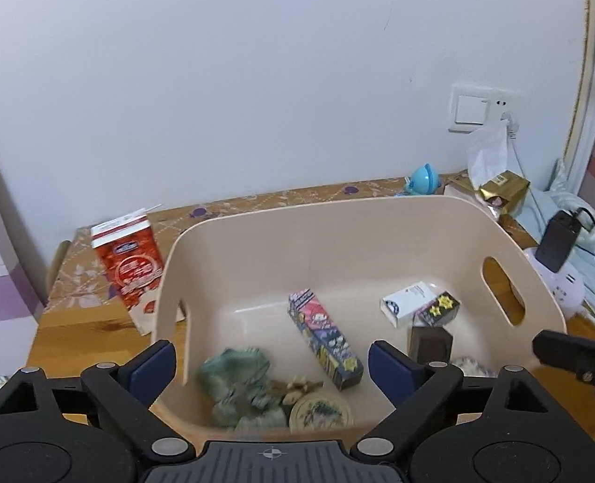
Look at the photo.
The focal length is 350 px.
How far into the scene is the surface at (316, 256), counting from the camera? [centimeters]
35.6 centimeters

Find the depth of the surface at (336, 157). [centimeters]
56.2 centimeters

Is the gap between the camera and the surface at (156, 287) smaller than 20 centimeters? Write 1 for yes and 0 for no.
0

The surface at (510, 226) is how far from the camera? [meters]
0.486 meters

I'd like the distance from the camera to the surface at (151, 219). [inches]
21.0 inches

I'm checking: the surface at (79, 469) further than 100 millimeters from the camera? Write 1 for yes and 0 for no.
0

